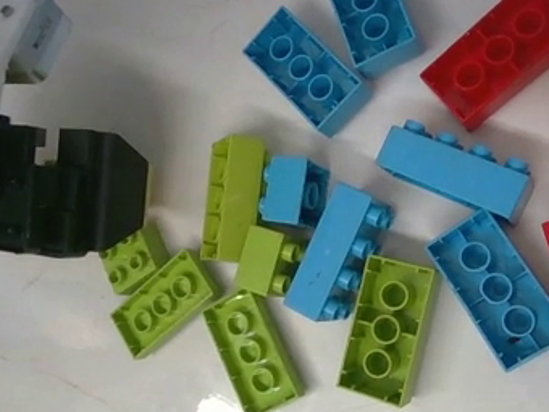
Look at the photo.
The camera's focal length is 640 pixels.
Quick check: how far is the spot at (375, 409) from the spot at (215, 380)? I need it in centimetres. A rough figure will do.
~9 centimetres

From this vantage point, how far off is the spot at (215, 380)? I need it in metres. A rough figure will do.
~0.34 metres

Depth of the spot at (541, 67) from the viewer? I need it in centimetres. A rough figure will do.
~28 centimetres

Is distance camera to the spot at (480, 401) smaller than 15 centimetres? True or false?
False

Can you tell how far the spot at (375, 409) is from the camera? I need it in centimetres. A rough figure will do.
~30 centimetres

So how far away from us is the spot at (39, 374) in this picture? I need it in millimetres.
~398 millimetres

